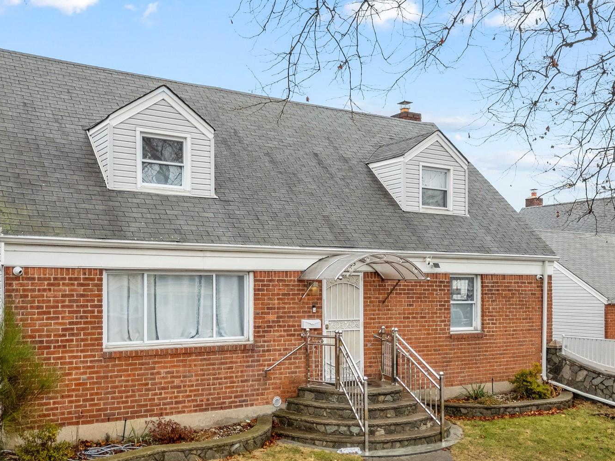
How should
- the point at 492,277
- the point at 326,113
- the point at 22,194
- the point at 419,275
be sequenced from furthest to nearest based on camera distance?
the point at 326,113
the point at 492,277
the point at 419,275
the point at 22,194

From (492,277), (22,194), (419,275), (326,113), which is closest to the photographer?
(22,194)

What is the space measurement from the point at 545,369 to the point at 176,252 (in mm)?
10181

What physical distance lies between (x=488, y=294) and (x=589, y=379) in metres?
3.21

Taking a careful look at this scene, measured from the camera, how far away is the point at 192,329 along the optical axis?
1126 cm

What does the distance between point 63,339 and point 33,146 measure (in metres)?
3.73

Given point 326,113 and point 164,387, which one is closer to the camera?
point 164,387

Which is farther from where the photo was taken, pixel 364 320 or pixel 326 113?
pixel 326 113

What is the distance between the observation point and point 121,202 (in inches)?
438

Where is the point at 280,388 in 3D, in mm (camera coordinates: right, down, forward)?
(-520, 3047, 12070)

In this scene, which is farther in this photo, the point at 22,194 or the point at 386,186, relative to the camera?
the point at 386,186

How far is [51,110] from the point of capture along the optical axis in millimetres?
12401

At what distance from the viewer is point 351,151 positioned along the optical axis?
16.6 metres

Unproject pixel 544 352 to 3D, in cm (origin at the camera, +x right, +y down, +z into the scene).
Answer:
(591, 306, 1603)

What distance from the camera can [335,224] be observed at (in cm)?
1360

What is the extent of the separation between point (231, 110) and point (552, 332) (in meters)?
9.85

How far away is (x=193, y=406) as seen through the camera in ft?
35.9

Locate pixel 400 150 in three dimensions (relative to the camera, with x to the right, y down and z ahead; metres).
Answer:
(2.24, -1.91, 15.53)

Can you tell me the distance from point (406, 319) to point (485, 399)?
261 cm

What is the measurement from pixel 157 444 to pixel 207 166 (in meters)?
5.34

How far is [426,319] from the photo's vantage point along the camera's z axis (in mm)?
14093

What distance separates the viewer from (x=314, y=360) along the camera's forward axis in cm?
1259

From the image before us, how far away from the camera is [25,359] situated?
28.4 feet
